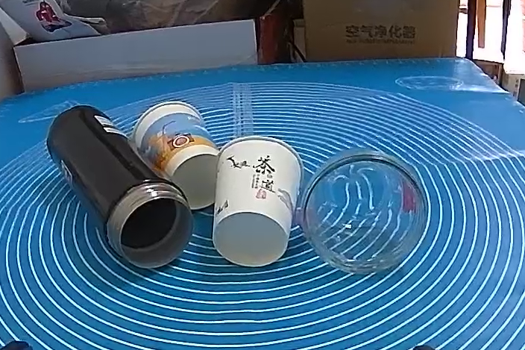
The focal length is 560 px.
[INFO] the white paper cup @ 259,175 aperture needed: 5.4cm
